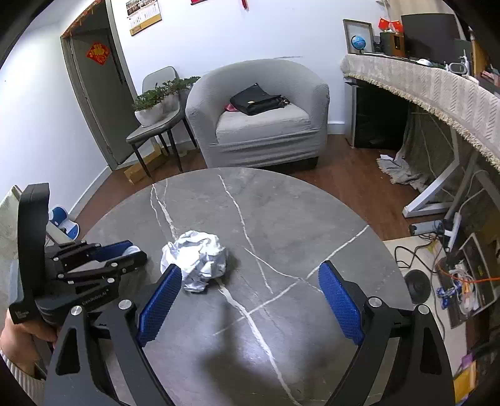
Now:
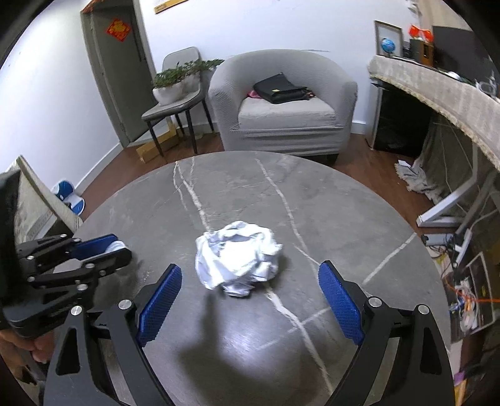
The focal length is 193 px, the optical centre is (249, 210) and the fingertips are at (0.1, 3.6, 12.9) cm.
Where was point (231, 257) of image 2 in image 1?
[183, 259]
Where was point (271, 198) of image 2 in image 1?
[228, 209]
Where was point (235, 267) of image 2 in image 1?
[186, 267]
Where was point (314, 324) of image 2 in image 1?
[259, 313]
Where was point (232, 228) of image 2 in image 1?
[185, 236]
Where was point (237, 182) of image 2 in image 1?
[200, 198]
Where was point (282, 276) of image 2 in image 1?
[233, 274]
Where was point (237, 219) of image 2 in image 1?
[196, 229]
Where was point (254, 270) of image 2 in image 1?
[200, 269]
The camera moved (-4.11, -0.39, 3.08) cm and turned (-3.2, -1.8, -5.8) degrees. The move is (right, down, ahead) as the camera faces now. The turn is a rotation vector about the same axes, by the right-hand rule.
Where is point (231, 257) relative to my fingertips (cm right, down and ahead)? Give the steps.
In image 1: (183, 259)
Lens distortion: too large to triangulate
Estimated depth ≈ 12.0 cm
Right of the camera = (x - centre x) * depth / focal length = (231 - 249) * 12.0 / 193 = -1.1 cm
Down from the camera = (y - centre y) * depth / focal length = (257 - 210) * 12.0 / 193 = 2.9 cm
From the fingertips = (right, down, depth) - fingertips = (-1.1, 2.9, 12.0) - (0.1, 3.6, 12.9) = (-1.2, -0.7, -0.9) cm
Would closing now pinch that exact spot? yes
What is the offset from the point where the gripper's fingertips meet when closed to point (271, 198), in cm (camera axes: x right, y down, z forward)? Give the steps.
In image 1: (228, 209)
Lens distortion: small
With the camera's turn undone = (228, 209) rotated by (3.2, 1.8, 5.8) degrees = (235, 196)
Shift in x = 235 - 271 = -36 px
Pixels from centre = 235 - 249 = -14 px
Depth = (focal length * move right - pixels from centre * move ahead) / shift = (193 * (-4.11) - (-14) * 3.08) / (-36) = (-793.23 - (-43.12)) / (-36) = -750.11 / (-36) = 20.8 cm
Right of the camera = (x - centre x) * depth / focal length = (271 - 249) * 20.8 / 193 = 2.4 cm
Down from the camera = (y - centre y) * depth / focal length = (198 - 210) * 20.8 / 193 = -1.3 cm
From the fingertips = (right, down, depth) - fingertips = (2.4, -1.3, 20.8) - (0.1, 3.6, 12.9) = (2.3, -4.9, 7.9) cm
Would closing now pinch that exact spot? no
